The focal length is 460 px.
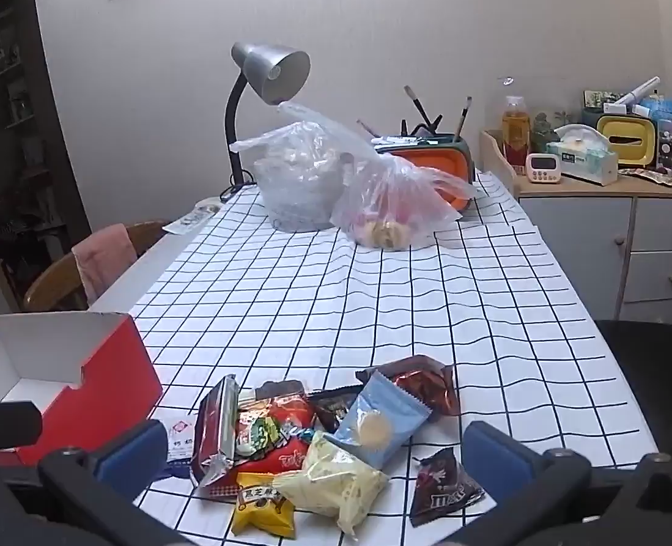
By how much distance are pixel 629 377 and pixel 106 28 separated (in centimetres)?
164.4

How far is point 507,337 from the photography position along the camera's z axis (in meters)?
0.49

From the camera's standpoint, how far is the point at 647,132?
3.010 ft

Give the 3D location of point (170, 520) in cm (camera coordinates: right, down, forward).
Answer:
(-14.2, 21.0, 33.1)

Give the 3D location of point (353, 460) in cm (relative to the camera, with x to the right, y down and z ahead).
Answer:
(1.4, 13.8, 31.7)

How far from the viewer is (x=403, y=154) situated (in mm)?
801

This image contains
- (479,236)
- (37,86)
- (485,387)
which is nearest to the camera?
(485,387)

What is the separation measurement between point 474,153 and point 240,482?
104.5 cm

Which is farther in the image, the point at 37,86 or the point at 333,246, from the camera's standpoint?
the point at 37,86

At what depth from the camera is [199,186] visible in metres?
1.29

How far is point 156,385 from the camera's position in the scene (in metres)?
0.48

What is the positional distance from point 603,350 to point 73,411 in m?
0.56

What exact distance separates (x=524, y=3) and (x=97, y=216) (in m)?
1.45

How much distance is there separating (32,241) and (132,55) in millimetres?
2674

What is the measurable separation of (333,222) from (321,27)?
1.950 ft

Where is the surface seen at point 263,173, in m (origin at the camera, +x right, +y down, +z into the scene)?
(-0.142, -0.201, 0.890)

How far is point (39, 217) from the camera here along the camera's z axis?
3.07 metres

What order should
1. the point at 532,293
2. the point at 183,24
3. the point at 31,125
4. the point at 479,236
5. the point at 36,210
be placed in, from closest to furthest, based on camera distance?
the point at 532,293, the point at 479,236, the point at 183,24, the point at 31,125, the point at 36,210

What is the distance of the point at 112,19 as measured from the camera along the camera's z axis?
108.1 cm

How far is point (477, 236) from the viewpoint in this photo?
0.77 metres

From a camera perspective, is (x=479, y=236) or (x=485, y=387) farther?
(x=479, y=236)

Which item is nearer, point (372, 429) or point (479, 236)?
point (372, 429)

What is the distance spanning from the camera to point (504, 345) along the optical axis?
0.48 meters
